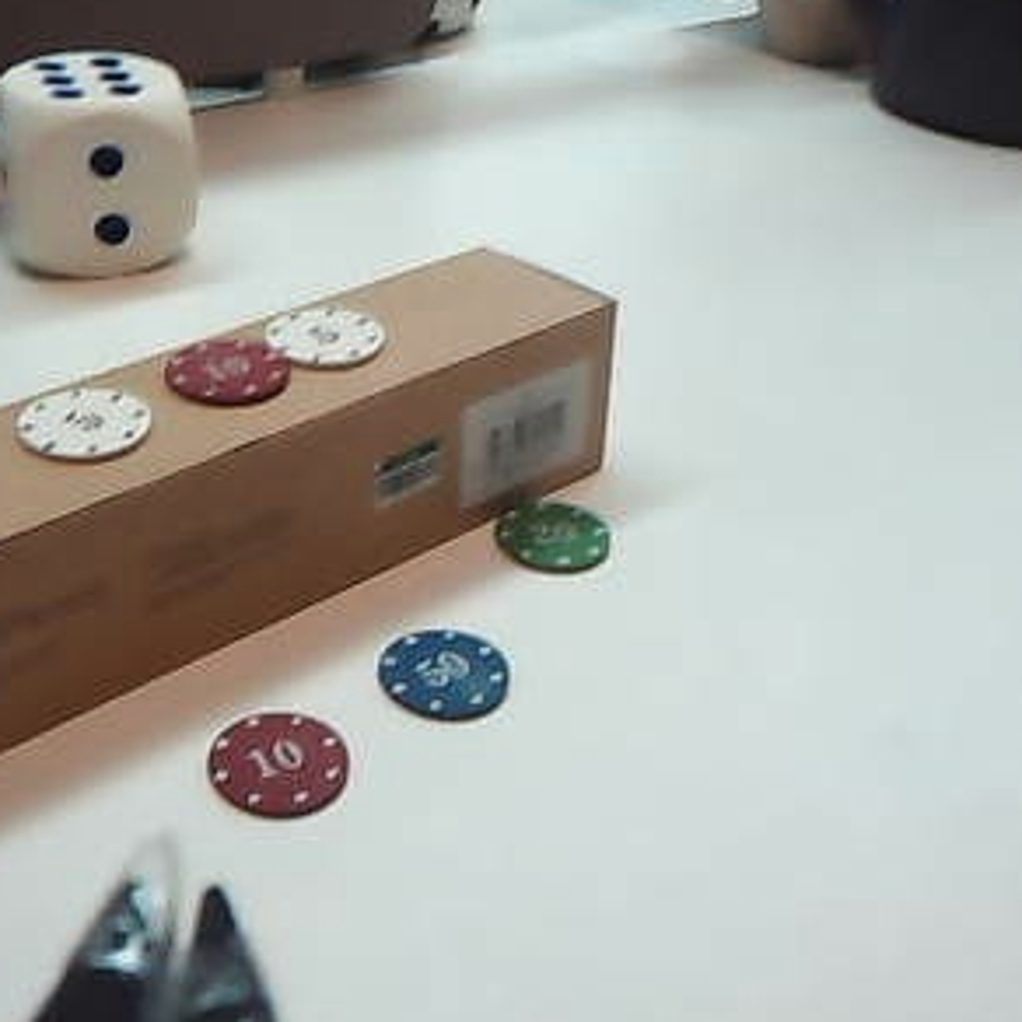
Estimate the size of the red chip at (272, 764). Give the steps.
Real size ≈ 3.7 cm
Endpoints: (211, 764), (348, 764)
Size in the image = 348 − 211 = 137 px
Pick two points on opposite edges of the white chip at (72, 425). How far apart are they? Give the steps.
Real size ≈ 3.8 cm
Endpoints: (15, 425), (148, 425)
Size in the image = 148 − 15 = 133 px
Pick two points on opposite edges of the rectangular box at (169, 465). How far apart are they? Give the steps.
Real size ≈ 8.9 cm
Endpoints: (135, 364), (229, 643)
Size in the image = √((229 − 135)² + (643 − 364)²) = 294 px
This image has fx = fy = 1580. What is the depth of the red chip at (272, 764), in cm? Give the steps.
Distance = focal length × real size ÷ size in the image = 1580 × 3.7 ÷ 137 = 42.7 cm
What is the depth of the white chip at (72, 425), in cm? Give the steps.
Distance = focal length × real size ÷ size in the image = 1580 × 3.8 ÷ 133 = 45.1 cm
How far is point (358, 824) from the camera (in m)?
0.411
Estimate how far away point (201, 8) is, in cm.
86.2
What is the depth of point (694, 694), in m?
0.459
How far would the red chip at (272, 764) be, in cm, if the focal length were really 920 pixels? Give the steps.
Distance = focal length × real size ÷ size in the image = 920 × 3.7 ÷ 137 = 24.8 cm
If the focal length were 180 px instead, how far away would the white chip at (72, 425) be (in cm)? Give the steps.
Distance = focal length × real size ÷ size in the image = 180 × 3.8 ÷ 133 = 5.1 cm
